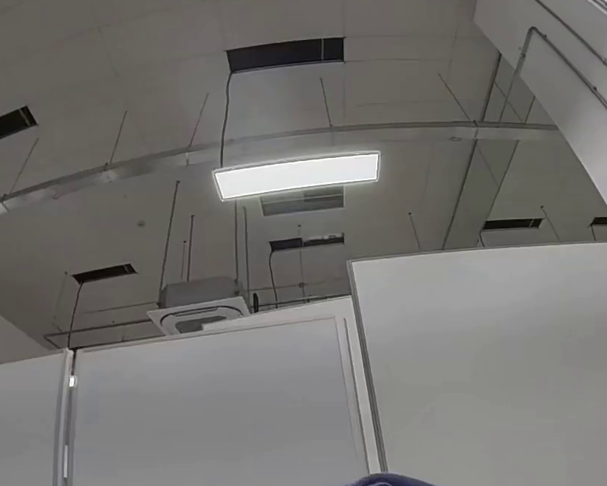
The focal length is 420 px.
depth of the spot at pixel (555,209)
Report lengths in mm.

It's 6753 mm away.

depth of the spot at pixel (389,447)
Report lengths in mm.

It's 1053 mm away.

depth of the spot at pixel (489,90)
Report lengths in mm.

It's 4794 mm away.

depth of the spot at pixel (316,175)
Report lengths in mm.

It's 3160 mm away.

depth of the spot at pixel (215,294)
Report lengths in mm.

It's 4379 mm away.

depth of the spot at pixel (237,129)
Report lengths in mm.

It's 4994 mm away.

